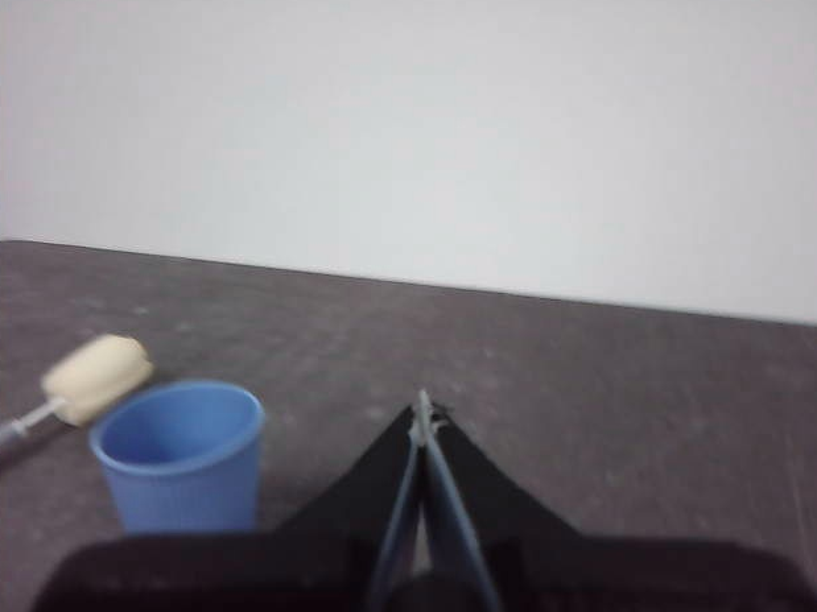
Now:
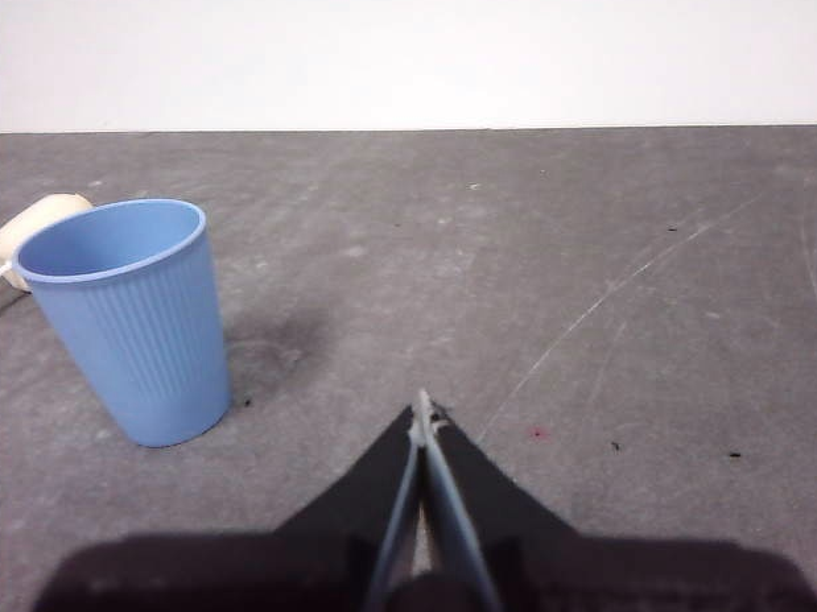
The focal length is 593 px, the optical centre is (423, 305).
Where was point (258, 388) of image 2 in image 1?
hidden
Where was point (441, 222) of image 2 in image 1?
[457, 390]
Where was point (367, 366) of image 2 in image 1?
hidden
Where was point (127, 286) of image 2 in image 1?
[191, 480]
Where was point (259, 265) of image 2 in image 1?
[287, 420]
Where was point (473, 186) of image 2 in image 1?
[488, 353]
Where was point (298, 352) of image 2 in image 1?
hidden
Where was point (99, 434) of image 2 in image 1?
hidden
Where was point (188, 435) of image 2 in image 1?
hidden
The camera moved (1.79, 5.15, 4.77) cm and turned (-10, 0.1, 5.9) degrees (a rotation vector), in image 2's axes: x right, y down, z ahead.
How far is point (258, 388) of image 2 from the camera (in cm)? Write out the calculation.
In image 1: hidden, so can't triangulate
Depth by eye ~ 34.4 cm
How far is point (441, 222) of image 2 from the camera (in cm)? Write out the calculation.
In image 1: (457, 390)
Lens distortion: small
Corrected for the turn = (457, 390) rotated by (10, -0.1, -5.9) degrees = (459, 282)
Shift in y = 282 - 222 = 60 px
Pixels from centre = 282 - 305 = -23 px
Depth = (focal length * move down - pixels from centre * move ahead) / shift = (593 * 5.15 - (-23) * 4.77) / 60 = (3053.95 - (-109.71)) / 60 = 3163.66 / 60 = 52.7 cm
